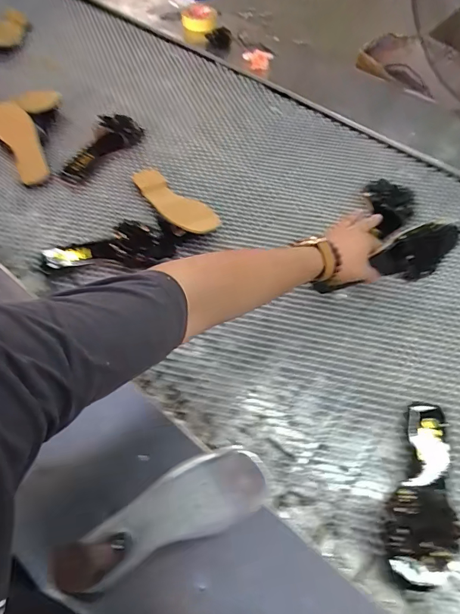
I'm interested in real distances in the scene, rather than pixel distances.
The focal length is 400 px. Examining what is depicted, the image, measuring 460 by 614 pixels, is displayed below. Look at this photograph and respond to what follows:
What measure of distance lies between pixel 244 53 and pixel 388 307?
2.857ft

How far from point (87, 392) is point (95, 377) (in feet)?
0.042

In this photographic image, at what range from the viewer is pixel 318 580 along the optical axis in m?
0.459

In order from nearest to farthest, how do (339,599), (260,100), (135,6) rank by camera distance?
(339,599) → (260,100) → (135,6)

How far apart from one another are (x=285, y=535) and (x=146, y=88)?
124.0 centimetres

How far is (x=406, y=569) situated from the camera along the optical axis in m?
0.511

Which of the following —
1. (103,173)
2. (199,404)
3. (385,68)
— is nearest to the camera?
(199,404)

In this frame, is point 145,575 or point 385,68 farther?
point 385,68

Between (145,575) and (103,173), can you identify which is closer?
(145,575)

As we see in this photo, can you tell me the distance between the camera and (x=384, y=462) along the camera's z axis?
58.5cm

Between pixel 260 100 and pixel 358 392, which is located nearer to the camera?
pixel 358 392

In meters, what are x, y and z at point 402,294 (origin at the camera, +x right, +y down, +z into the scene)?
(0.323, -0.023, 0.746)

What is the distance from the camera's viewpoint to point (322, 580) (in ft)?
1.506

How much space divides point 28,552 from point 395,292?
693 millimetres

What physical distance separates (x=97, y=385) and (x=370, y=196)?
2.337ft

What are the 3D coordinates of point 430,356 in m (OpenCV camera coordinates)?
(0.344, 0.084, 0.683)

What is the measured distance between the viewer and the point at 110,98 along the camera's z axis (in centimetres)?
112.7

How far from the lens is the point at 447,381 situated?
65.7 centimetres

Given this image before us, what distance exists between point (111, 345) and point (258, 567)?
0.339m

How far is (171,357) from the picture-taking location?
0.660 meters

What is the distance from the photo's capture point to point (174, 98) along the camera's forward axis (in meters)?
1.202

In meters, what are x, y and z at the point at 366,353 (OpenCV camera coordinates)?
(0.233, 0.079, 0.682)

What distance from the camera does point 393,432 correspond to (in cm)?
60.9
